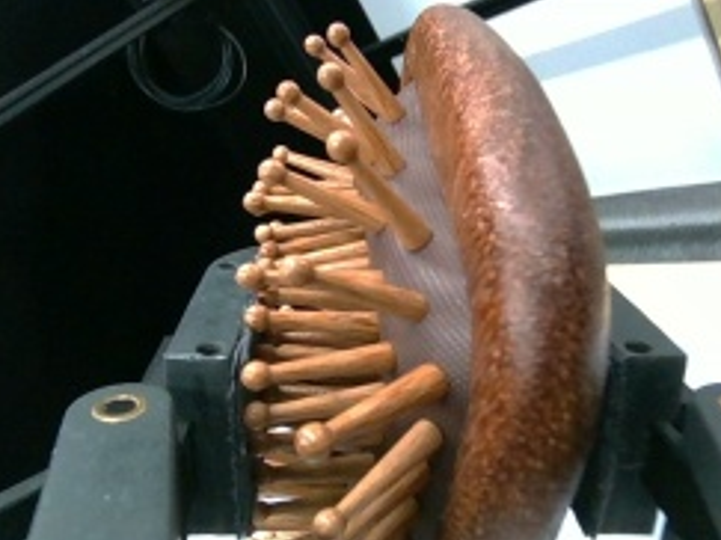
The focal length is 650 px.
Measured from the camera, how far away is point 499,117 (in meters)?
0.071

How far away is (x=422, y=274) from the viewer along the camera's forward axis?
0.086 m

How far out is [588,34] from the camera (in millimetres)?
1352

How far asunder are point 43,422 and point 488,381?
4.463ft

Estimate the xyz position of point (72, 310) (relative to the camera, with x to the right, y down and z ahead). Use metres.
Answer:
(-0.576, 0.080, 1.270)

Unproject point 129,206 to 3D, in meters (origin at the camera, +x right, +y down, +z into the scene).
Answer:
(-0.492, -0.136, 1.349)

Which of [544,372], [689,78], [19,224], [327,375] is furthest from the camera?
[689,78]

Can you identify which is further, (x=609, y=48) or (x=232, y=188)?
(x=232, y=188)

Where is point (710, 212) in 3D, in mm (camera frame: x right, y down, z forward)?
(777, -129, 1453)

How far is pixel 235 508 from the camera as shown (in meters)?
0.080

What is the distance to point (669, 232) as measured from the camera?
4.903ft

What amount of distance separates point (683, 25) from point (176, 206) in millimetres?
1096

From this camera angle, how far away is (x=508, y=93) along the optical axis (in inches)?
2.85

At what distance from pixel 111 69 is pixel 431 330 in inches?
55.63

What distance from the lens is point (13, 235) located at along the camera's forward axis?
3.923 feet

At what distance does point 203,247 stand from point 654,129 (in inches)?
40.55

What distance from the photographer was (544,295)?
6.3 cm

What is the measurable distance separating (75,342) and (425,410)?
1.336 metres

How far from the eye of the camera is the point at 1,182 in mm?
1177

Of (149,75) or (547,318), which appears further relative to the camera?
(149,75)

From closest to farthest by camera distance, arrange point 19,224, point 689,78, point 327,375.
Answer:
1. point 327,375
2. point 19,224
3. point 689,78

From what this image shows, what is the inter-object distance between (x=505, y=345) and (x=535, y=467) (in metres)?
0.012
